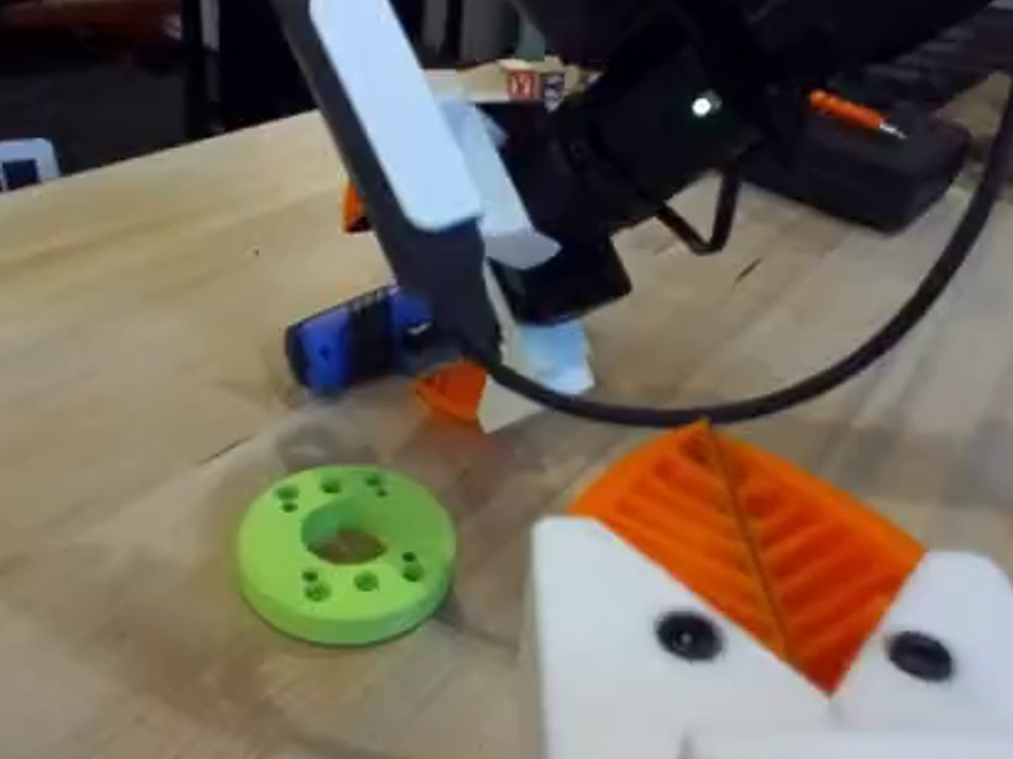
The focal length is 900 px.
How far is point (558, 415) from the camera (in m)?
0.487
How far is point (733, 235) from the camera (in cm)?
71.0
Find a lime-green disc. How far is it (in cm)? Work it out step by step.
Pixel: (343, 553)
Opposite edges: (235, 555), (454, 555)
Apparent size = 454 − 235 = 219 px
Real size ≈ 8.7 cm
Depth = focal length × real size / apparent size = 900 × 8.7 / 219 = 35.8 cm
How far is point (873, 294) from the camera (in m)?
0.655
